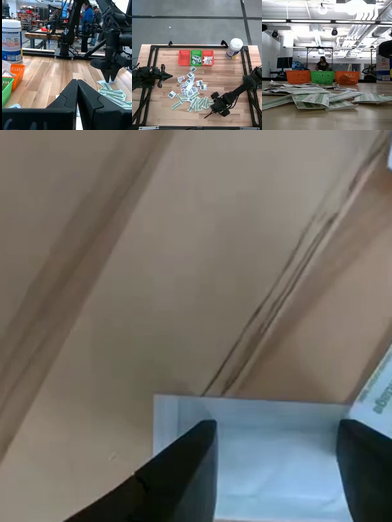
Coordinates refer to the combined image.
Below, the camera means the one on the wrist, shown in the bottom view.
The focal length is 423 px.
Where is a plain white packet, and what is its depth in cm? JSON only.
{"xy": [262, 470], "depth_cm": 11.4}
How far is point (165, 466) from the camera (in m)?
0.078
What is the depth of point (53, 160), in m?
0.109
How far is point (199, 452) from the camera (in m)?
0.085
